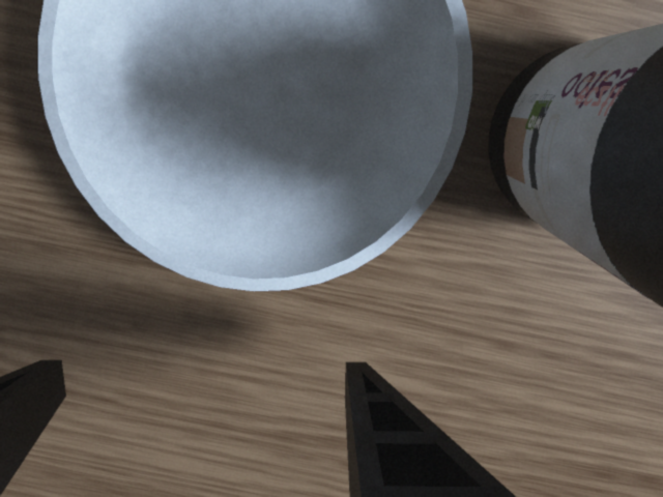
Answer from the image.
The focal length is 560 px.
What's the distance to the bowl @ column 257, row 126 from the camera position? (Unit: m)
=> 0.134 m
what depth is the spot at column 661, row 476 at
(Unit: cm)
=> 16.1 cm
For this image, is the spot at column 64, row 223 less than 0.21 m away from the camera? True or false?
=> true
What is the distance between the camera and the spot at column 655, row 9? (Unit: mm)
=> 129 mm
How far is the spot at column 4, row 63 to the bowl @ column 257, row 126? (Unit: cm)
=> 6.3 cm
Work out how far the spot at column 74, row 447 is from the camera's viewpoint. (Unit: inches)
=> 6.4 in
